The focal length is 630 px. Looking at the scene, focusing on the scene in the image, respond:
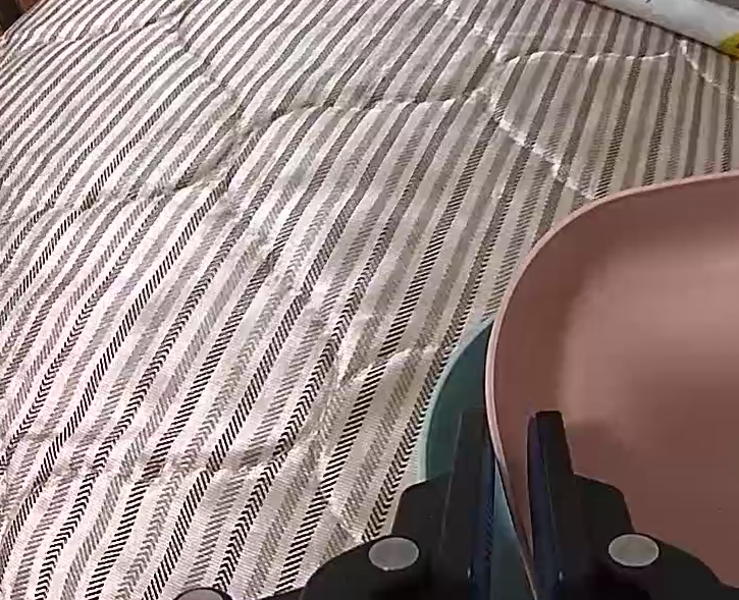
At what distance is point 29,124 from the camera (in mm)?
237

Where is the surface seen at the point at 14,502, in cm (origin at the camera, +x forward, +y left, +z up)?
(16.2, 11.1, -6.0)

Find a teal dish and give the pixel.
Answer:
(462, 399)

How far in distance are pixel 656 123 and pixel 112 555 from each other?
0.25 m

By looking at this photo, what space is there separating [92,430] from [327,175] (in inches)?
4.60

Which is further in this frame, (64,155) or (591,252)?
(64,155)

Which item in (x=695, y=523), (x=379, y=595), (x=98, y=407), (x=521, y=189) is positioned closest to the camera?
(x=379, y=595)

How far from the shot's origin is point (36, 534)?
15.7 cm

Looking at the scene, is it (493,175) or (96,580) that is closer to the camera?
(96,580)

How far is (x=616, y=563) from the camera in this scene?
73mm

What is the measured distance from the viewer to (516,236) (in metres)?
0.20

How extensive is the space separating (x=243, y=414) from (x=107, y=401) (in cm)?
4.4

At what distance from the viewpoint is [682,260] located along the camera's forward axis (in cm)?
14.5

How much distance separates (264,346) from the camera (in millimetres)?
187

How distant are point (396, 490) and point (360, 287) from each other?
6.4 centimetres

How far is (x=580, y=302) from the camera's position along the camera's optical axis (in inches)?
5.65

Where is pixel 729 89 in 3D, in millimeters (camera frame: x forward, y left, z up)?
(247, -165, 100)

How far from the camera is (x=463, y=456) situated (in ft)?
0.34
